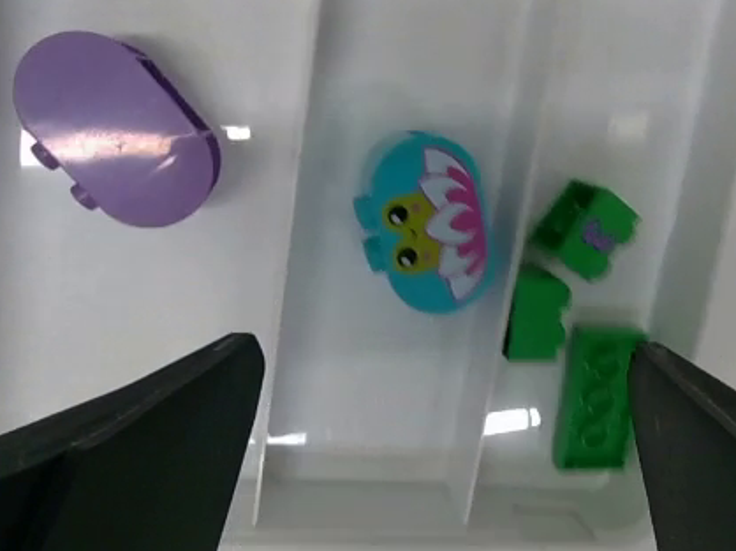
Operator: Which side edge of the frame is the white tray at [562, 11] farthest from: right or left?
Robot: Left.
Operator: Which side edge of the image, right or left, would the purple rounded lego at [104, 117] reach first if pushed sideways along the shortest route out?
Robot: Left.
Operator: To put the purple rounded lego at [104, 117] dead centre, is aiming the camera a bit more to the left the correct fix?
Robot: Yes.
